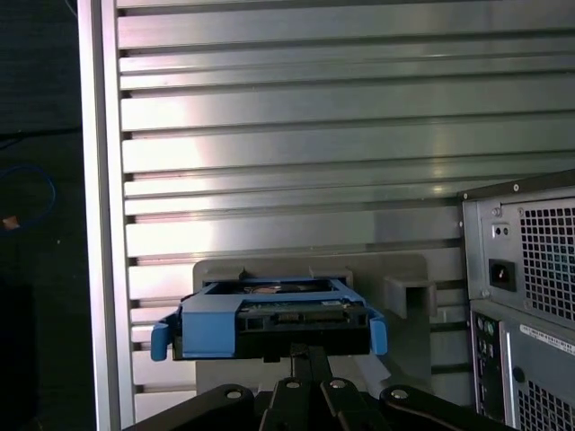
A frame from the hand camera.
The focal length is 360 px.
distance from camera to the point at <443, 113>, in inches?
About 13.4 in
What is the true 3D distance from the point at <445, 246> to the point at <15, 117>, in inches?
About 54.5 in
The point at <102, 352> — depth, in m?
About 0.329 m
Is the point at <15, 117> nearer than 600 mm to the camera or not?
No
